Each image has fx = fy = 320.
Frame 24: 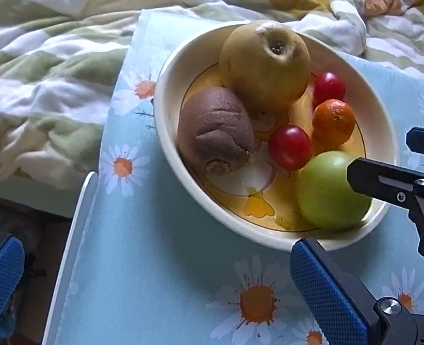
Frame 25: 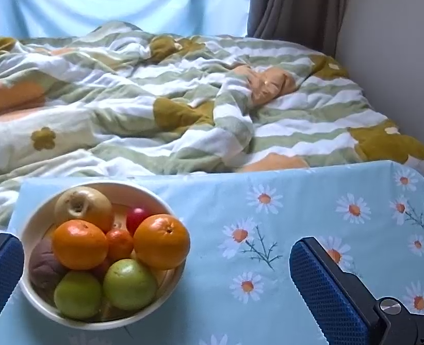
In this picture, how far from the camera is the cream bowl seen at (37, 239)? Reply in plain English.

13.6 inches from the camera.

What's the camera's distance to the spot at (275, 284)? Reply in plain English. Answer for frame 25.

That's 14.4 inches.

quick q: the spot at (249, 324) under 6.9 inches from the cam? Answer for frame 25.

No.

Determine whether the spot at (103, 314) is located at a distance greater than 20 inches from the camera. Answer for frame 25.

No.

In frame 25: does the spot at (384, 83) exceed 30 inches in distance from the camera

Yes.

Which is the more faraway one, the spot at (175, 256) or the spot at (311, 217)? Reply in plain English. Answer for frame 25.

The spot at (311, 217), it's more distant.

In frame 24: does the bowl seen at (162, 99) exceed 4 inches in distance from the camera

Yes.

